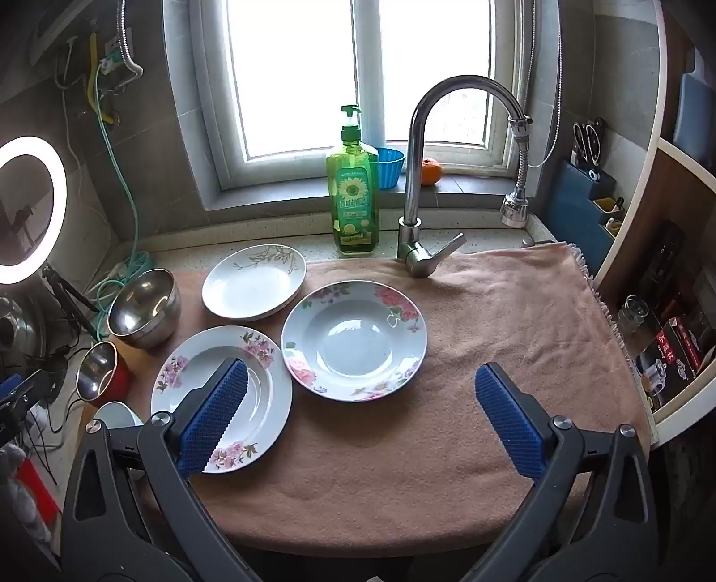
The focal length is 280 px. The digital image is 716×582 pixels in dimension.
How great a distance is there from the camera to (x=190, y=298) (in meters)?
0.431

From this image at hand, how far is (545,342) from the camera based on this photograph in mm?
335

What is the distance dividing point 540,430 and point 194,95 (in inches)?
29.30

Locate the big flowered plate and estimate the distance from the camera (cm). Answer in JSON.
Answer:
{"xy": [264, 394], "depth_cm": 29.1}

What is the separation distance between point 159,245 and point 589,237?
3.328 feet

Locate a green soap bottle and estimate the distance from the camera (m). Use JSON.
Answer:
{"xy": [353, 192], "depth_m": 0.462}

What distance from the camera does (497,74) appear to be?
489 millimetres

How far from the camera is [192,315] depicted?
1.316 feet

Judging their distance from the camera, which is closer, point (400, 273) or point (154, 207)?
point (400, 273)

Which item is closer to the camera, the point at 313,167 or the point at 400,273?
the point at 400,273

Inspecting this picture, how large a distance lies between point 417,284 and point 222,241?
18.37 inches

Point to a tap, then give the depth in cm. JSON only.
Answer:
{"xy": [412, 179], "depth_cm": 38.9}

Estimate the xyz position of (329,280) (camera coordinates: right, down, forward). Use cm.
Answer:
(-4.7, -0.7, 45.1)

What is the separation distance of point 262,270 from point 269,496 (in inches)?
14.50

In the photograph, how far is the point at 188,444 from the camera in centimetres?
5.8

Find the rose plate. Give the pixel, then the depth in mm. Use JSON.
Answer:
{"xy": [353, 340], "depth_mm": 360}

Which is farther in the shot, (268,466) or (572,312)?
(572,312)

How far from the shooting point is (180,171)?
0.484m

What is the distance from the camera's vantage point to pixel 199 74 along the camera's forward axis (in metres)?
0.420

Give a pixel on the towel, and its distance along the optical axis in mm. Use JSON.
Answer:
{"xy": [492, 313], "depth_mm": 381}

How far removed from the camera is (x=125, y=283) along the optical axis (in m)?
0.484

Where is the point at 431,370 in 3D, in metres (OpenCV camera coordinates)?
(0.090, 0.108, 0.327)
